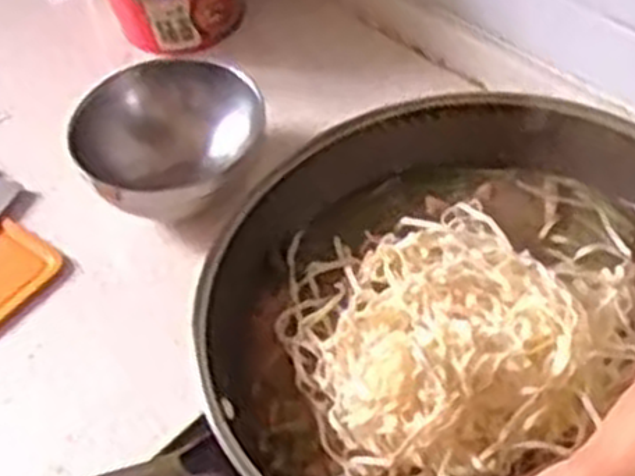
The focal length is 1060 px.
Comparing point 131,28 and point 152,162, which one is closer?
point 152,162

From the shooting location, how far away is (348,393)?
55.7 centimetres

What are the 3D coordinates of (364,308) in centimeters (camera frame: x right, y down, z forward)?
(2.7, 4.0, 60.7)

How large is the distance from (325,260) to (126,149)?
9.70 inches

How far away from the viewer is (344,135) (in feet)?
2.176

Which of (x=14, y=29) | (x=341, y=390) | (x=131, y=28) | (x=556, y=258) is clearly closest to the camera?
(x=341, y=390)

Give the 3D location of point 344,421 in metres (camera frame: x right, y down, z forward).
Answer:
(0.015, 0.096, 0.563)

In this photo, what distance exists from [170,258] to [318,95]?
0.683 ft

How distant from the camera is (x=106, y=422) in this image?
72.7cm

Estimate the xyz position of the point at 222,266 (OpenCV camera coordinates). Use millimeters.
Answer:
(-55, 16, 632)

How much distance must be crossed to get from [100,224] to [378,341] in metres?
0.328

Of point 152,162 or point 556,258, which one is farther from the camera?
point 152,162

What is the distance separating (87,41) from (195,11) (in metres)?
0.207

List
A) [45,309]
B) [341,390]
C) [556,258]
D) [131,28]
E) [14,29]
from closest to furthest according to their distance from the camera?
[341,390], [556,258], [45,309], [131,28], [14,29]

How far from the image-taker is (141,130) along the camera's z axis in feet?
2.721

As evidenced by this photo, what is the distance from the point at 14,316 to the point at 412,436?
375 mm

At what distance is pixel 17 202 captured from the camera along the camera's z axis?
2.814 feet

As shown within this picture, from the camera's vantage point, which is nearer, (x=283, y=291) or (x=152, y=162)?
(x=283, y=291)

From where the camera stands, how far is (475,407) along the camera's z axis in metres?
0.528

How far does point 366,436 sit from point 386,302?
0.085 meters

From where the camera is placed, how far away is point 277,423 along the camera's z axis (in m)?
0.574

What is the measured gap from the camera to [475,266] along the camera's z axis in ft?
1.970

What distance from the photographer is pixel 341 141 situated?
0.657 m
